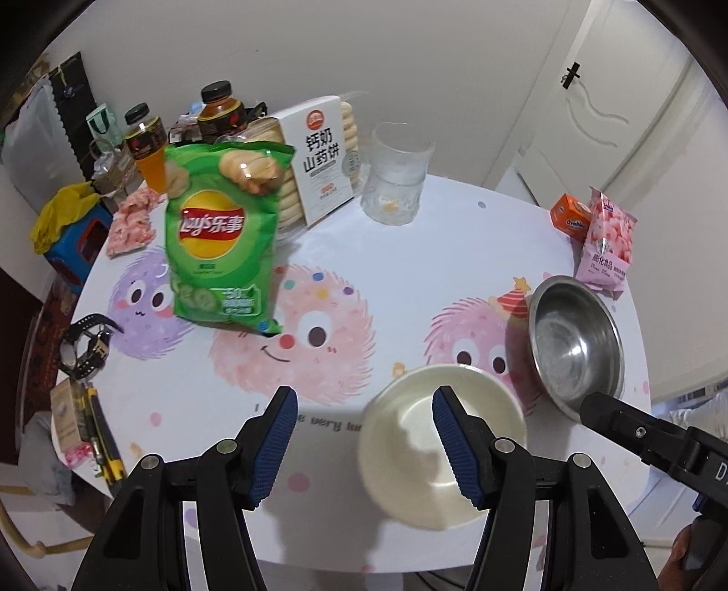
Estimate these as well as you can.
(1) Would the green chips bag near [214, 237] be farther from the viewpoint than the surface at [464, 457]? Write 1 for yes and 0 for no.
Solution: 1
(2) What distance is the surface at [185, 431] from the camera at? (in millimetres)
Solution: 228 millimetres
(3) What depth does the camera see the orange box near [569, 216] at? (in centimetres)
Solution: 36.8 centimetres
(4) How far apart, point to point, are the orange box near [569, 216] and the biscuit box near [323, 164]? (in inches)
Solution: 16.1 inches
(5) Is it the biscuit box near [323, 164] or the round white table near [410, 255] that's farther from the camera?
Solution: the round white table
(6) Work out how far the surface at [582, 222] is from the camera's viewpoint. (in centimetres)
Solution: 36.5 centimetres
